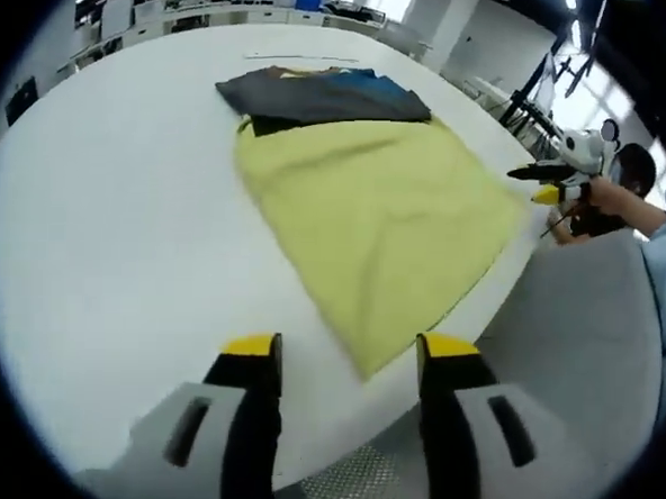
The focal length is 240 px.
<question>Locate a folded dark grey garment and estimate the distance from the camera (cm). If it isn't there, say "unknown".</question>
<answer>(303, 96), 26.4 cm</answer>
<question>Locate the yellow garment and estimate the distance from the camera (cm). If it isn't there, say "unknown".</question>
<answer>(381, 208), 20.6 cm</answer>
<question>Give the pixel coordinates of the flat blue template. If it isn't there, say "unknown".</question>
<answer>unknown</answer>
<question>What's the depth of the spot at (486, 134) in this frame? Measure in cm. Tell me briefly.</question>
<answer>Estimated at 42.5 cm.</answer>
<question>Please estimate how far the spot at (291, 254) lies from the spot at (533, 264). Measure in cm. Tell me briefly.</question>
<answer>Roughly 30.5 cm.</answer>
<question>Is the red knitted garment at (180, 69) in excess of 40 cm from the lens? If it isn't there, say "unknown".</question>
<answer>unknown</answer>
